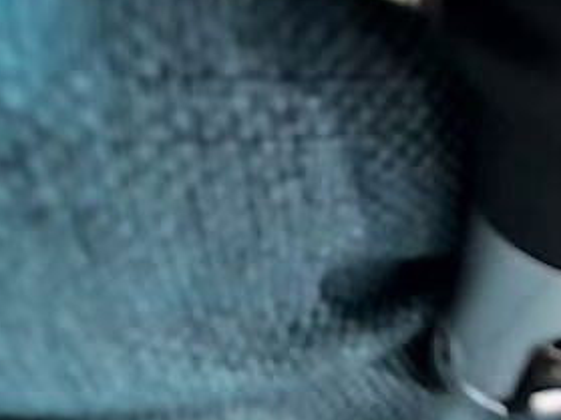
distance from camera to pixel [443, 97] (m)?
0.069

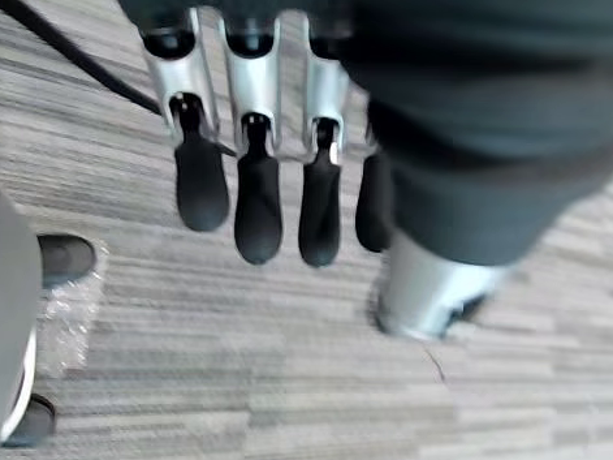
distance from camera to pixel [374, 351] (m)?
0.751

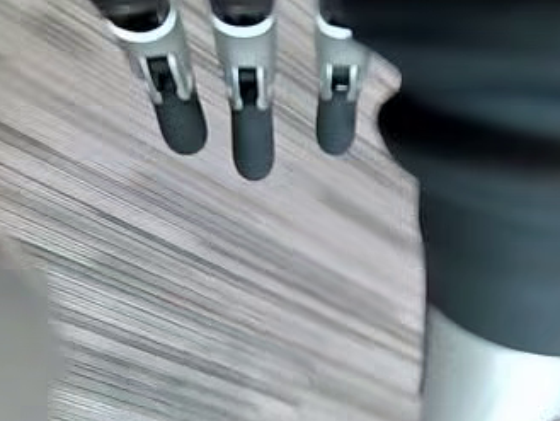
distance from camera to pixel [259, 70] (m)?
0.151

